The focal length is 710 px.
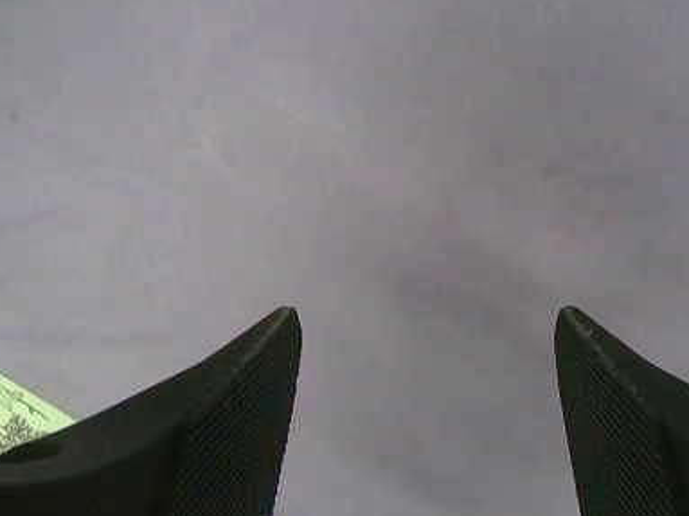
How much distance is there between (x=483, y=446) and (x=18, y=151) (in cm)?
19.2

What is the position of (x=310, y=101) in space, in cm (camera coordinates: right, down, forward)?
(-1.0, -4.8, 21.6)

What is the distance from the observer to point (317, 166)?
22.0cm

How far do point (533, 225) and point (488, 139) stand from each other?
0.091 ft

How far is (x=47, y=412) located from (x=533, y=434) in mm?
187

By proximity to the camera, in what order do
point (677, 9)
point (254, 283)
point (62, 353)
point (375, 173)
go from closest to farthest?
1. point (677, 9)
2. point (375, 173)
3. point (254, 283)
4. point (62, 353)

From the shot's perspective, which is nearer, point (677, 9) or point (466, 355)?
point (677, 9)

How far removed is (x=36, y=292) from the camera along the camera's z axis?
276mm

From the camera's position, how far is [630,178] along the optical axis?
0.183 m

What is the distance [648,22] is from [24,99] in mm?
210

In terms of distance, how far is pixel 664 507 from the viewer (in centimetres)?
7.6

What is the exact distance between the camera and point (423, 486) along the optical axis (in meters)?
0.228

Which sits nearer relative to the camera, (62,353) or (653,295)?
(653,295)

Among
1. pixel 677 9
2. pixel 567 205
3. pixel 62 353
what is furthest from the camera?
pixel 62 353

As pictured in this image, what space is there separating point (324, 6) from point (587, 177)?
0.092m

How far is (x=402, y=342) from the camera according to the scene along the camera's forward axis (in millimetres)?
220

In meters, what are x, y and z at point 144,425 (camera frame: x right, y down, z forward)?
(-0.024, 0.020, 0.089)

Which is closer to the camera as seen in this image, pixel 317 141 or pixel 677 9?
pixel 677 9

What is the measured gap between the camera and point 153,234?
0.250 m

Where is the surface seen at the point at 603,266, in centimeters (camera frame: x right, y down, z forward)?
(7.2, 0.3, 19.1)

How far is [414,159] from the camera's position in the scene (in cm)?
20.6

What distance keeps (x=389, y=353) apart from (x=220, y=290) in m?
0.062

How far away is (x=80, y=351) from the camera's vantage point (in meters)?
0.274
